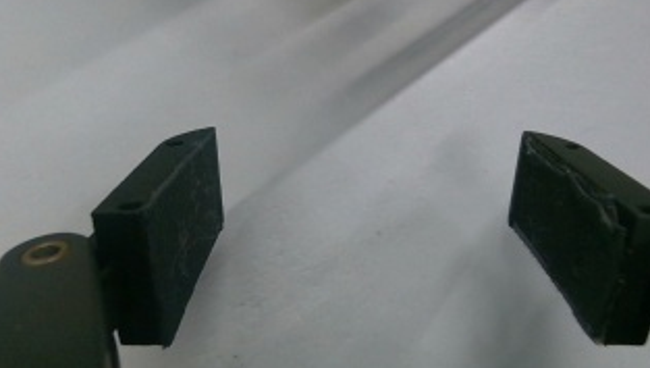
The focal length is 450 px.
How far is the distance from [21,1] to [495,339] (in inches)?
6.86

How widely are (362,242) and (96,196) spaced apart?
0.228ft

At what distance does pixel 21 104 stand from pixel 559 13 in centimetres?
17.3

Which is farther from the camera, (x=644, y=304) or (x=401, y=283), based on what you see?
(x=401, y=283)

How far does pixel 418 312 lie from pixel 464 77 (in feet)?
0.243

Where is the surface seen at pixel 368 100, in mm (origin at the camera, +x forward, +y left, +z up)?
(134, -13, 25)

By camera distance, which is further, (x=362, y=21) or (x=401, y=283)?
(x=362, y=21)

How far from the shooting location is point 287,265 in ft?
0.364

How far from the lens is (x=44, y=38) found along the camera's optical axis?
0.463 ft

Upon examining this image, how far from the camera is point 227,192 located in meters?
0.119

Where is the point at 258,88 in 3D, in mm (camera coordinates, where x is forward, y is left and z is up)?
(135, 20, 29)

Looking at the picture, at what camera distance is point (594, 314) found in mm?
74

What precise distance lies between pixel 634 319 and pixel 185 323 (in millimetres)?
89

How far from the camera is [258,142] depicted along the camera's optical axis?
0.126 metres

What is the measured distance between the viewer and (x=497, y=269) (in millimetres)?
112

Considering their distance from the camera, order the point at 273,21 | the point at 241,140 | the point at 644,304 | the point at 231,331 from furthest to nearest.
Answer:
1. the point at 273,21
2. the point at 241,140
3. the point at 231,331
4. the point at 644,304

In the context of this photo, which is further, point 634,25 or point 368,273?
point 634,25

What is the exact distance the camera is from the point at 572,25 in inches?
5.88

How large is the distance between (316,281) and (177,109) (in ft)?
0.211

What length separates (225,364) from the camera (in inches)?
3.98

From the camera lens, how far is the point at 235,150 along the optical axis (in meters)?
0.125

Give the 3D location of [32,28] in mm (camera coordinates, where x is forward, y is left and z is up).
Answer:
(143, 92, 49)

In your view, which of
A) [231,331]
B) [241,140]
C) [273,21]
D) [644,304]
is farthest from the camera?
[273,21]
